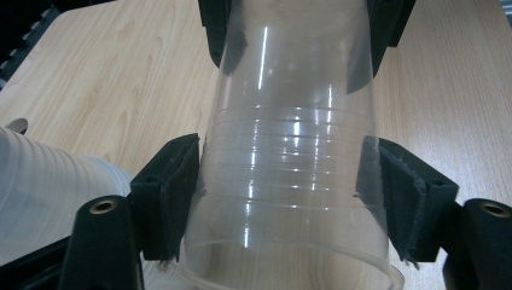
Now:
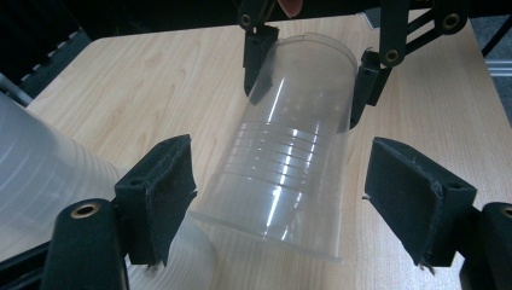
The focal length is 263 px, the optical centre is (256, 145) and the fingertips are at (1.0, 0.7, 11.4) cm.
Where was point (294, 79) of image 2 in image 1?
[276, 29]
